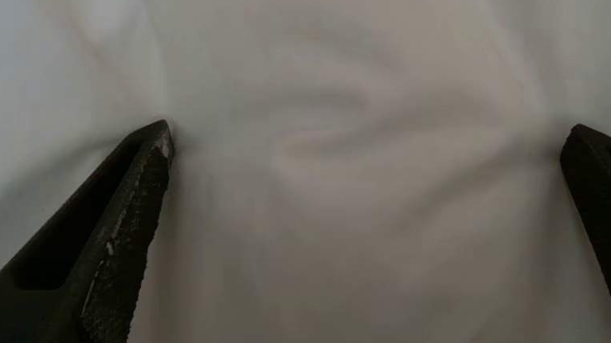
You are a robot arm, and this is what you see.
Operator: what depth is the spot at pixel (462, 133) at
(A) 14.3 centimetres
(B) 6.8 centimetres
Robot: A
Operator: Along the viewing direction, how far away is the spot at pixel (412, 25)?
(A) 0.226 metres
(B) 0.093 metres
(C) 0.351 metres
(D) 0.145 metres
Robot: D
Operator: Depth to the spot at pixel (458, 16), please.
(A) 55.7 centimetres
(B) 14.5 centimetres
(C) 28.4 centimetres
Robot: B
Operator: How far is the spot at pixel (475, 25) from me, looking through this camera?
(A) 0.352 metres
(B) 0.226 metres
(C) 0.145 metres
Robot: C
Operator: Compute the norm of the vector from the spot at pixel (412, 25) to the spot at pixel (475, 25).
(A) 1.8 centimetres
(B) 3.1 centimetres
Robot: A
